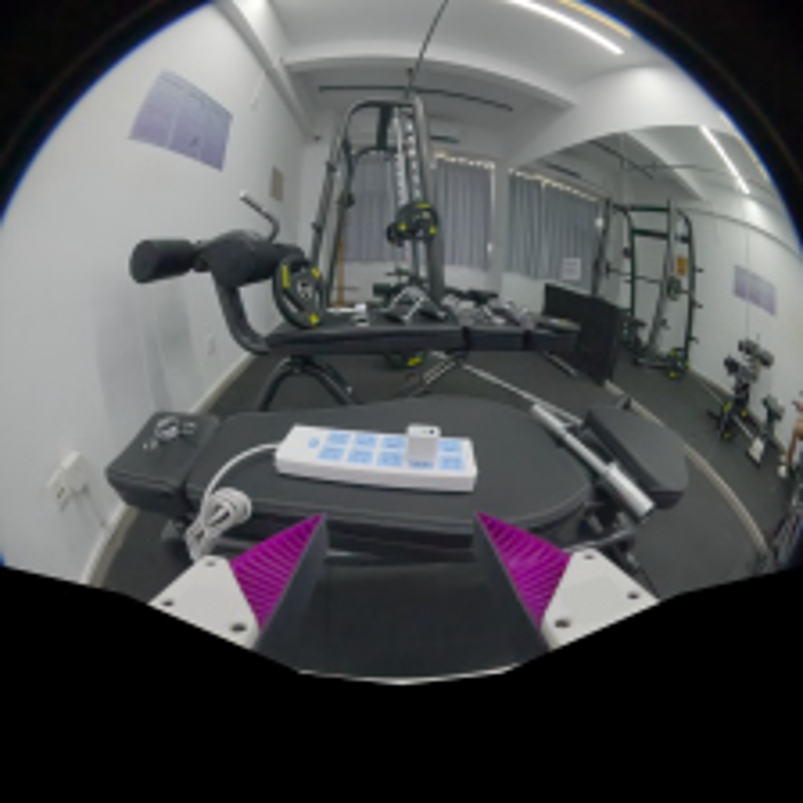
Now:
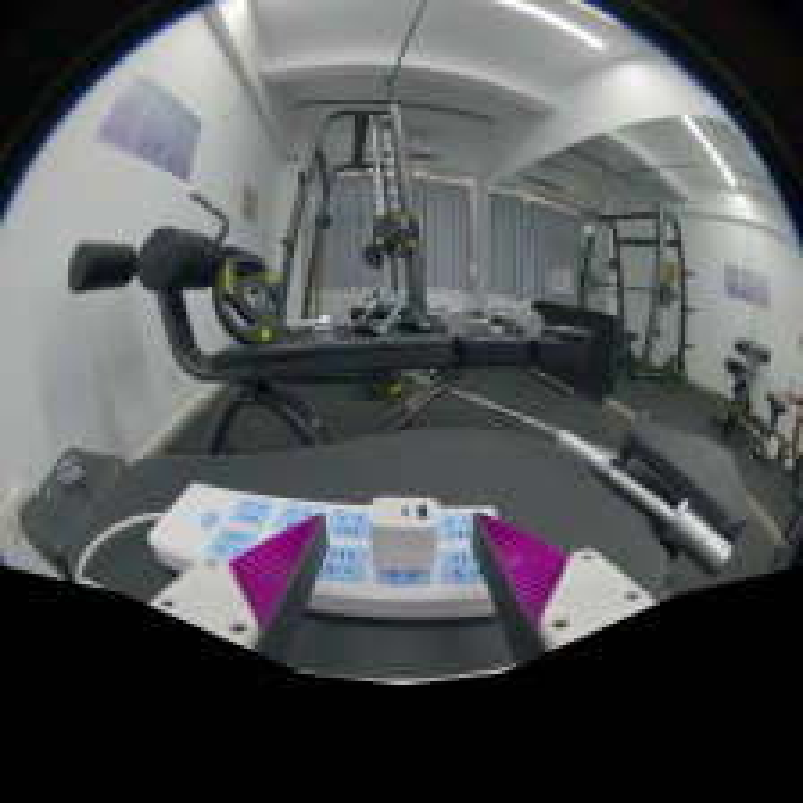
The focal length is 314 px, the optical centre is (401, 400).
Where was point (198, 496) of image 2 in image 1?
[301, 432]
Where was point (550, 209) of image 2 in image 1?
[567, 195]
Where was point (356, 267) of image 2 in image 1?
[378, 243]
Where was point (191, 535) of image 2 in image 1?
[304, 451]
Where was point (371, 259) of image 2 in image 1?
[392, 238]
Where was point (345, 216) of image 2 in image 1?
[368, 195]
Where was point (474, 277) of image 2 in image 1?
[492, 257]
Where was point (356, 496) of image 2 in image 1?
[394, 432]
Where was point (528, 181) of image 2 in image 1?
[546, 167]
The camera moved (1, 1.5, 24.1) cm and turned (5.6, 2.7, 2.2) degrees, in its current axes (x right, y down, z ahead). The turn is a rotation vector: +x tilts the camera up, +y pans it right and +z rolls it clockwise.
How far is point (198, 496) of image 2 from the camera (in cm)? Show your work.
In image 1: (301, 432)
Lens distortion: too large to triangulate
Depth ≈ 24.6 cm
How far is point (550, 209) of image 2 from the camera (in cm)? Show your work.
In image 1: (567, 195)
Lens distortion: too large to triangulate
Depth ≈ 408.4 cm
